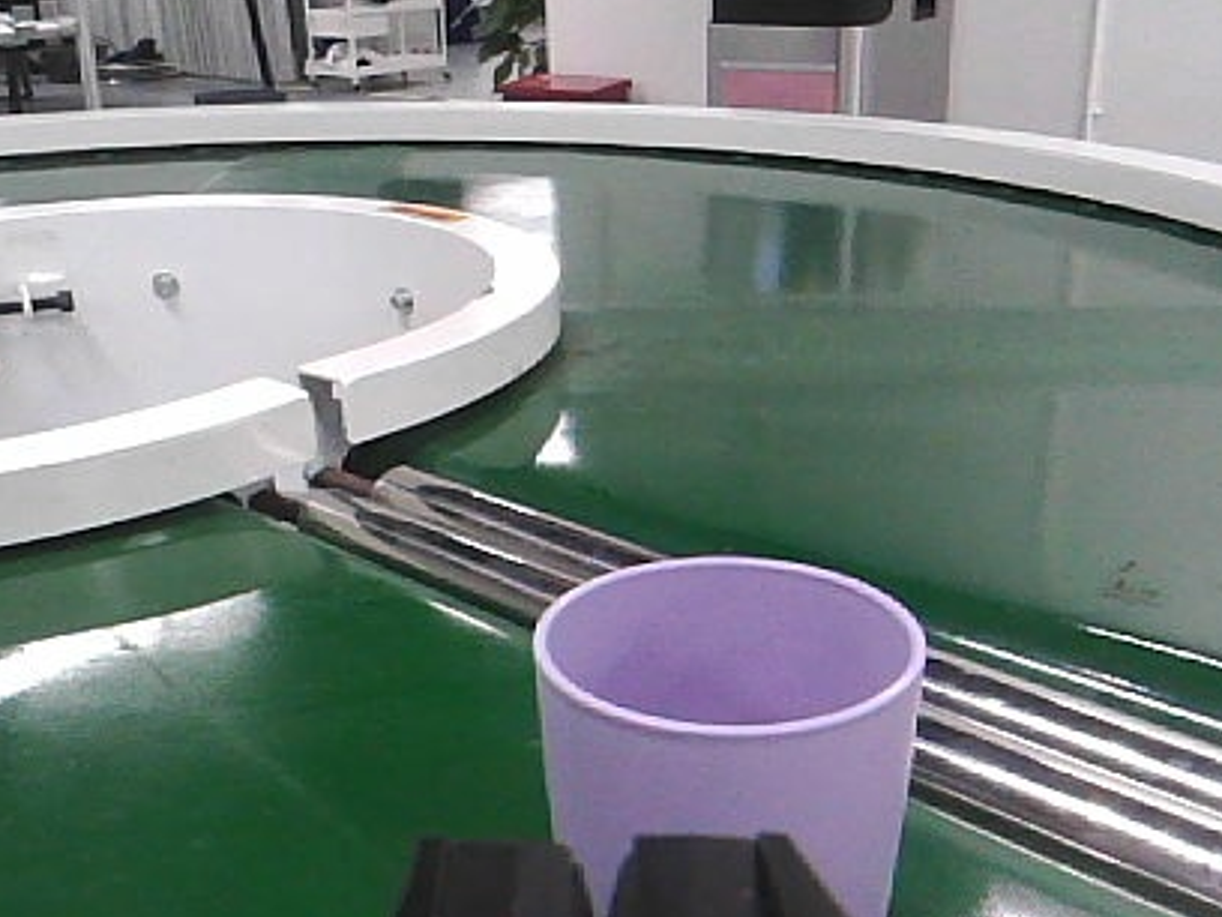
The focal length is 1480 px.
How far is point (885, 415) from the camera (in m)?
0.718
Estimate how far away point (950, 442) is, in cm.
68.0
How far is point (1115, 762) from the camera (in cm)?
43.5
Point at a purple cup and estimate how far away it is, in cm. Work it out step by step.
Location: (729, 735)
Endpoints: (544, 730), (912, 759)
Apparent size = sqrt((912 - 544)^2 + (759 - 730)^2) = 369 px
Actual size ≈ 7.0 cm
Distance from the camera = focal length * actual size / apparent size = 1480 * 7.0 / 369 = 28.1 cm
